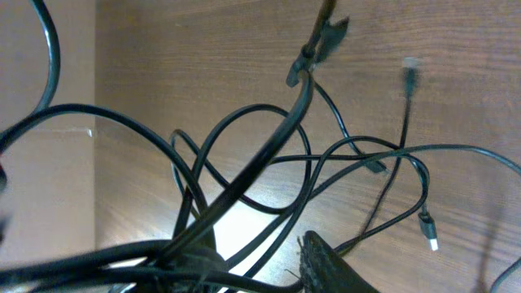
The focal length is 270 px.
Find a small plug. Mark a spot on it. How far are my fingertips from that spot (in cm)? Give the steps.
Where the fingertips would meet: at (257, 242), depth ~ 9.5 cm
Small plug: at (427, 226), depth ~ 27.2 cm
Ahead = object depth - fingertip depth = 27.2 - 9.5 = 17.7 cm
Right of the fingertips ~ 17.6 cm
Down from the fingertips ~ 4.9 cm
Total distance = sqrt(ahead**2 + right**2 + down**2) = sqrt(17.7**2 + 17.6**2 + 4.9**2) = 25.4 cm
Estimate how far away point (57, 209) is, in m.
0.728
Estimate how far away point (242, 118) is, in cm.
41.7
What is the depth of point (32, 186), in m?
0.677
